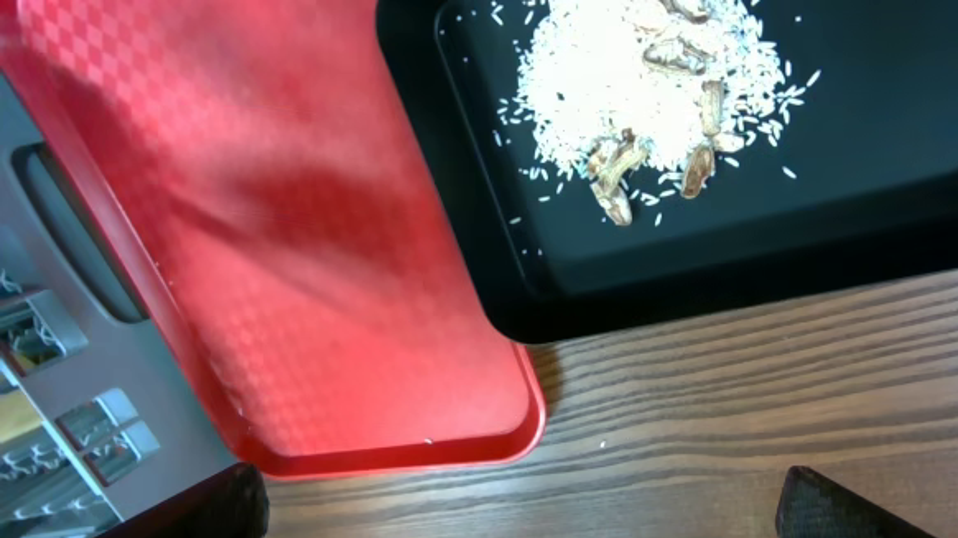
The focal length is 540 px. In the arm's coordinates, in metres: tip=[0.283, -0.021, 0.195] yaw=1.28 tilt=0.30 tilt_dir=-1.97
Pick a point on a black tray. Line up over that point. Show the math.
Black tray: at (916, 148)
Going straight down, the gripper lands at: (641, 217)
Offset right in the image ≈ 0.113 m
Offset up in the image ≈ 0.041 m
Image right, in the arm's axes = (cos(yaw), sin(yaw)) = (cos(1.28), sin(1.28)) = (0.287, 0.958)
Image up, in the arm's axes = (-sin(yaw), cos(yaw)) = (-0.958, 0.287)
Move = offset right × image right + offset up × image up = 0.113 × (0.287, 0.958) + 0.041 × (-0.958, 0.287) = (-0.007, 0.120) m
Goal = tip + move = (0.283, -0.021) + (-0.007, 0.120) = (0.276, 0.099) m
Length of the move = √((-0.007)² + 0.120²) = 0.120 m
Lined up already (within 0.02 m)? 0.120 ≥ 0.02, so no
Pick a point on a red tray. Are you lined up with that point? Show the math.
Red tray: at (214, 106)
Going straight down, the gripper lands at: (641, 217)
Offset right in the image ≈ -0.270 m
Offset up in the image ≈ 0.050 m
Image right, in the arm's axes = (cos(yaw), sin(yaw)) = (cos(1.28), sin(1.28)) = (0.287, 0.958)
Image up, in the arm's axes = (-sin(yaw), cos(yaw)) = (-0.958, 0.287)
Move = offset right × image right + offset up × image up = -0.270 × (0.287, 0.958) + 0.050 × (-0.958, 0.287) = (-0.125, -0.244) m
Goal = tip + move = (0.283, -0.021) + (-0.125, -0.244) = (0.158, -0.265) m
Length of the move = √((-0.125)² + (-0.244)²) = 0.274 m
Lined up (within 0.02 m)? 0.274 ≥ 0.02, so no
